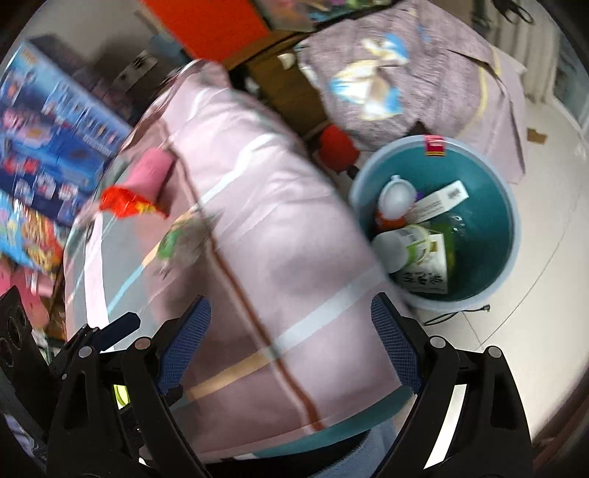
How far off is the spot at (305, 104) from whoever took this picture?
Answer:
60.1 centimeters
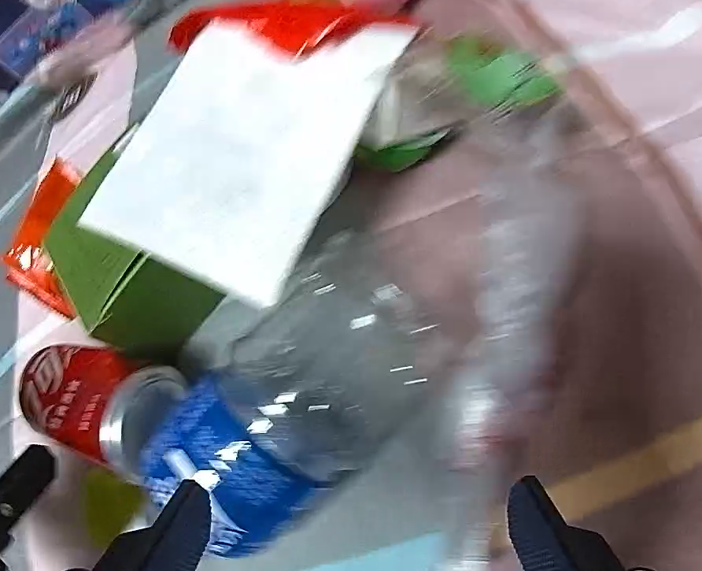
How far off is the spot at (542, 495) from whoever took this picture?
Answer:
9.3 centimeters
